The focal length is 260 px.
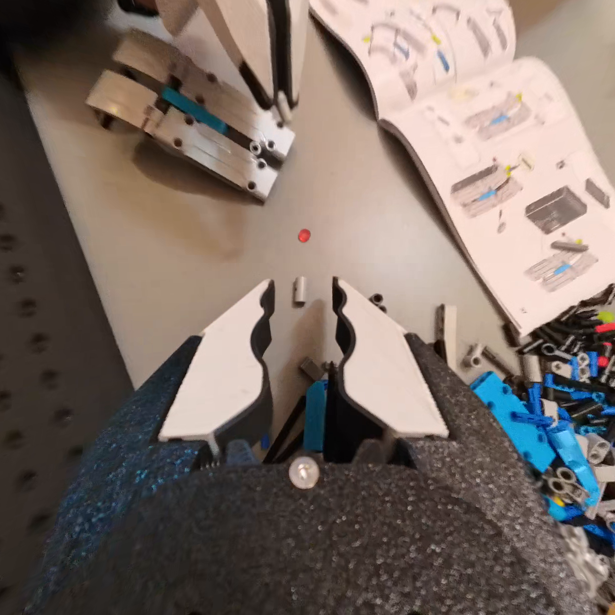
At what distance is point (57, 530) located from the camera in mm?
47

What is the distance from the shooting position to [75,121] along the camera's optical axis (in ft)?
0.61

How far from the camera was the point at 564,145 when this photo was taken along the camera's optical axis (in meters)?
0.19

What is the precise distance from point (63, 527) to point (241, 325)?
0.06 metres

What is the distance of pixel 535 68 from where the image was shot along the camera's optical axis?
0.635ft

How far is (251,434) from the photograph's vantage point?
0.236 feet

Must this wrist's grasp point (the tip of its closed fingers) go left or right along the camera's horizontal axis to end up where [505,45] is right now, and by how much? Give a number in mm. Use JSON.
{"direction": "right", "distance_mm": 155}

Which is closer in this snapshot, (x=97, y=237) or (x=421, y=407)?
(x=421, y=407)

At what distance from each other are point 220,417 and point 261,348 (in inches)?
1.56

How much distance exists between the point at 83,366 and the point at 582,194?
0.35 meters

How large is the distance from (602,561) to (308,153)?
306mm

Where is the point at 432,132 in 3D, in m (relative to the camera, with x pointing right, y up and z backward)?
(0.088, 0.123, -0.181)

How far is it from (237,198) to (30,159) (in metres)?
0.13

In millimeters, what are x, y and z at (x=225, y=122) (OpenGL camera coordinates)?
(-53, 119, -166)

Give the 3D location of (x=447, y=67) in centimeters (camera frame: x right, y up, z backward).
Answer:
(10.6, 18.1, -19.5)

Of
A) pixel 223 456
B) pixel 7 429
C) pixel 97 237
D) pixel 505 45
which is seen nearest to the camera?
pixel 223 456

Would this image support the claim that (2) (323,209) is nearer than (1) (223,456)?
No

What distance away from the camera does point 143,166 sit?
0.598 feet

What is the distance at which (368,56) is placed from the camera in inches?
7.33

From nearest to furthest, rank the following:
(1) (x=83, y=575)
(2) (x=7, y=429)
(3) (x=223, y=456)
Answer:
(1) (x=83, y=575)
(3) (x=223, y=456)
(2) (x=7, y=429)

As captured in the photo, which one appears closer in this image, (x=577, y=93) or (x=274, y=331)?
(x=274, y=331)

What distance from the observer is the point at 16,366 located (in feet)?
0.45

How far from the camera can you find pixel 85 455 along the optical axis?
0.433ft

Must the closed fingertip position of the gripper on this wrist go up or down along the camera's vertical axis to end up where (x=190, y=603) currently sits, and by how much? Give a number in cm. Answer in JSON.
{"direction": "down", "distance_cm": 5.8}

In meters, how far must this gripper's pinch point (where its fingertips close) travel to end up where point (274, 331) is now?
0.04

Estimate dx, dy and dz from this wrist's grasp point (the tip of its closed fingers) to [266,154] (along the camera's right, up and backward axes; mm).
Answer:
(-28, 93, -30)
